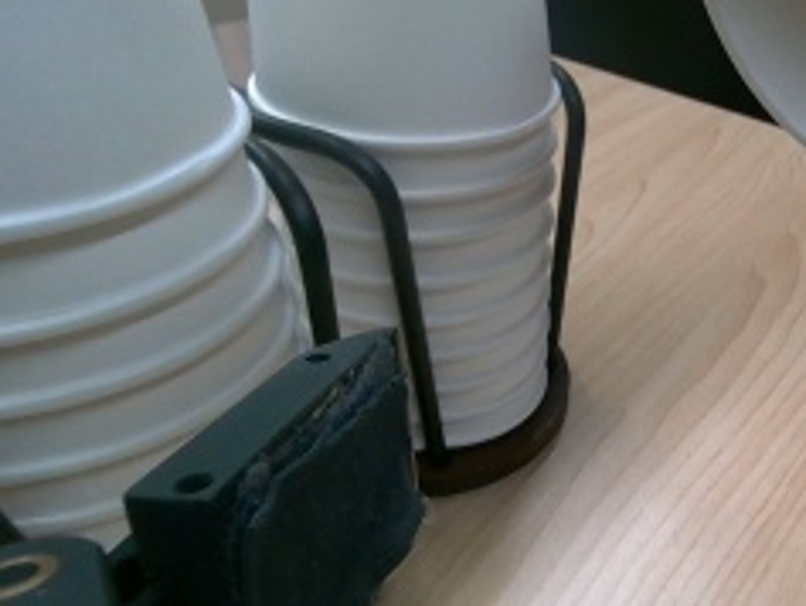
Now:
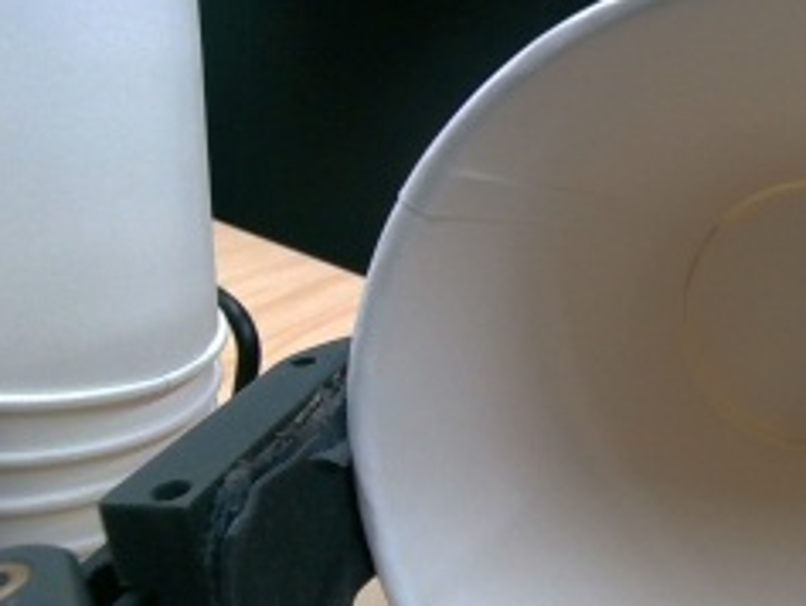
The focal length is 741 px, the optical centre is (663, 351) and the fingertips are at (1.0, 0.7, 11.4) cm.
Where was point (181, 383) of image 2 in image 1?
[525, 137]
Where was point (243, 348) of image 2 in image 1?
[571, 116]
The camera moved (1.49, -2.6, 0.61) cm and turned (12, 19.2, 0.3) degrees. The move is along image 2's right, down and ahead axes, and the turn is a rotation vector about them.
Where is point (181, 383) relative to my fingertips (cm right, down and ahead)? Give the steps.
Match in image 1: (525, 137)
Lens distortion: small
Without the rotation = (525, 137) rotated by (-12, -19.2, -0.3) degrees = (250, 284)
Parallax in y = 284 − 383 = -99 px
Pixels from centre = 284 − 351 = -67 px
Depth = (focal length × move down − pixels from centre × move ahead) / parallax = (741 × (-2.6) − (-67) × 0.61) / (-99) = (-1926.6 − (-40.87)) / (-99) = -1885.73 / (-99) = 19.0 cm
Right of the camera = (x − centre x) × depth / focal length = (181 − 663) × 19.0 / 741 = -12.4 cm
Down from the camera = (y − centre y) × depth / focal length = (383 − 351) × 19.0 / 741 = 0.8 cm
Offset = (right, down, depth) − fingertips = (-12.4, 0.8, 19.0) − (1.0, 0.7, 11.4) = (-13.4, 0.1, 7.6) cm
Between the fingers? no
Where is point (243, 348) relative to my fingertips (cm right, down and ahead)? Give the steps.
Match in image 1: (571, 116)
Lens distortion: small
Without the rotation = (571, 116) rotated by (-12, -19.2, -0.3) degrees = (306, 266)
Parallax in y = 266 − 348 = -82 px
Pixels from centre = 266 − 351 = -85 px
Depth = (focal length × move down − pixels from centre × move ahead) / parallax = (741 × (-2.6) − (-85) × 0.61) / (-82) = (-1926.6 − (-51.85)) / (-82) = -1874.75 / (-82) = 22.9 cm
Right of the camera = (x − centre x) × depth / focal length = (243 − 663) × 22.9 / 741 = -13.0 cm
Down from the camera = (y − centre y) × depth / focal length = (348 − 351) × 22.9 / 741 = -0.1 cm
Offset = (right, down, depth) − fingertips = (-13.0, -0.1, 22.9) − (1.0, 0.7, 11.4) = (-14.0, -0.8, 11.5) cm
Between the fingers? no
